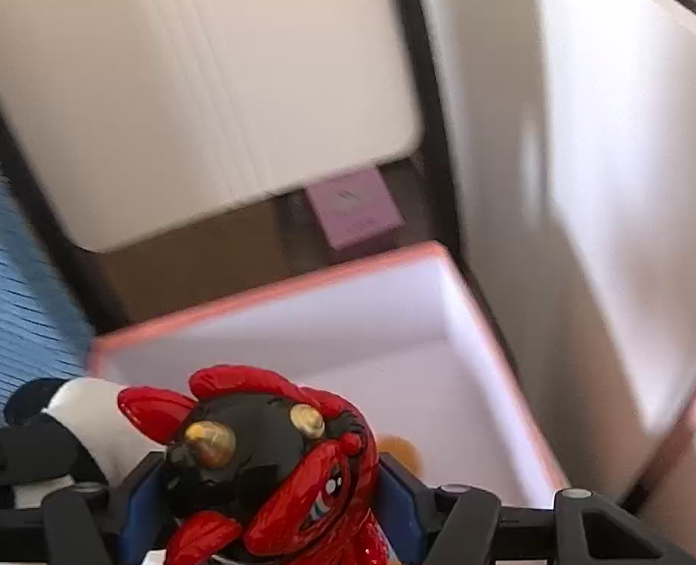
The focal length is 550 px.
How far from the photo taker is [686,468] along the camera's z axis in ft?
1.08

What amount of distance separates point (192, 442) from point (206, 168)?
0.32 meters

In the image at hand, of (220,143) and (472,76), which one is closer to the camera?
(220,143)

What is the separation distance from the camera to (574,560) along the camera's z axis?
0.07 metres

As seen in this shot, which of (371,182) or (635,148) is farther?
(371,182)

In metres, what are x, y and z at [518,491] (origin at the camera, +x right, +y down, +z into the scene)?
(0.129, 0.148, 0.369)

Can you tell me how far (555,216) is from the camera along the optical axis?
49.0 cm

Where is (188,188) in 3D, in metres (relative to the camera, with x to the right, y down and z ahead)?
(-0.119, -0.073, 0.400)

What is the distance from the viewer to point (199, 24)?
329 millimetres

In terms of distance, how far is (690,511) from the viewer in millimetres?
326

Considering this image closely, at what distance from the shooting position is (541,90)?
1.467 feet

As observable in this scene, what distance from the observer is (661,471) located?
35.6 centimetres

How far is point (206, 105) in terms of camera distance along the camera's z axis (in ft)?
1.20

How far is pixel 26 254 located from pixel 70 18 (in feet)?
0.57

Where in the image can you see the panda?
(96,422)

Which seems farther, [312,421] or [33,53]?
[33,53]

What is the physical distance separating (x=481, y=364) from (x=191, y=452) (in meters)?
0.32

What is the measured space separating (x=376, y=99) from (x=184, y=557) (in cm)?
35.2
